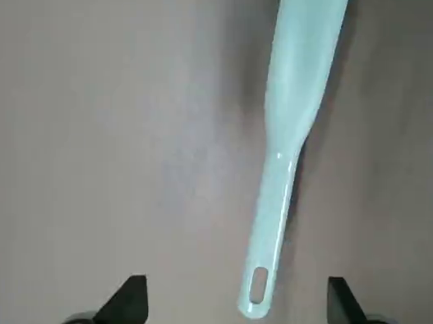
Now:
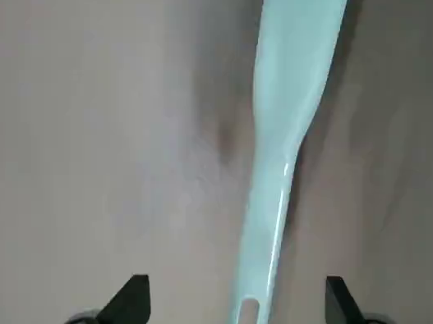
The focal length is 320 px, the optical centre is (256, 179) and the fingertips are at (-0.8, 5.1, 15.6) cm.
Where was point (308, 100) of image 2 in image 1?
[310, 108]
